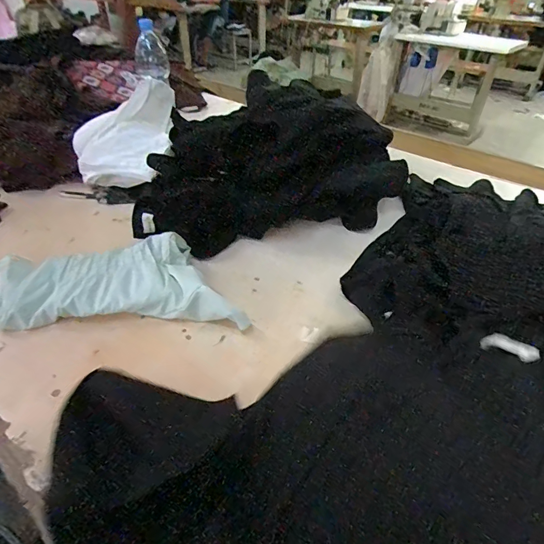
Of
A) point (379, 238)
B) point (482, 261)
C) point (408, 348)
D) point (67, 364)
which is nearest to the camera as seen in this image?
point (408, 348)

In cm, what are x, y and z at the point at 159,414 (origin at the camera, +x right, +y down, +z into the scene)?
(-13.5, 17.1, 47.6)

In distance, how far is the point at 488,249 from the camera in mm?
694

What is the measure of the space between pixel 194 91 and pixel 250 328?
3.494ft

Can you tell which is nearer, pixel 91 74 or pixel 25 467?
pixel 25 467

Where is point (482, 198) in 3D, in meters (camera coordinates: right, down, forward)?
(0.467, -0.164, 0.863)

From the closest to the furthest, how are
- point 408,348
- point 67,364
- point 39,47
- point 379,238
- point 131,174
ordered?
point 408,348
point 67,364
point 379,238
point 131,174
point 39,47

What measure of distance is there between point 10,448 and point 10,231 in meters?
0.496

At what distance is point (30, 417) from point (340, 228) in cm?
63.4

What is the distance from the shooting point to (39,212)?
0.906m

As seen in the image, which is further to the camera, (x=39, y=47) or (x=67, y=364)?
(x=39, y=47)

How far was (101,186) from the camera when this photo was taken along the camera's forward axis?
95.4 centimetres

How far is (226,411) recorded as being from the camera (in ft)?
1.567

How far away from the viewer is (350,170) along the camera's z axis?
35.17 inches

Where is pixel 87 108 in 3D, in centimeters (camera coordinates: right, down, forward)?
(-58.2, -51.7, 124.5)

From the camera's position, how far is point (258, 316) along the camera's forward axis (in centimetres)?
64.2

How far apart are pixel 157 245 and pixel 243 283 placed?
0.166m

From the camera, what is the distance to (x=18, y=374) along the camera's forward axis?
0.564 metres

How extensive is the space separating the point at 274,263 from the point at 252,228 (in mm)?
111

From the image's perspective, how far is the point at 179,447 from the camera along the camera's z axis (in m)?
0.456

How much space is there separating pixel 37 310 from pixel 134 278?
6.02 inches

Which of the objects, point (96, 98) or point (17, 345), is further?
point (96, 98)

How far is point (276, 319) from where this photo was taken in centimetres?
63.8
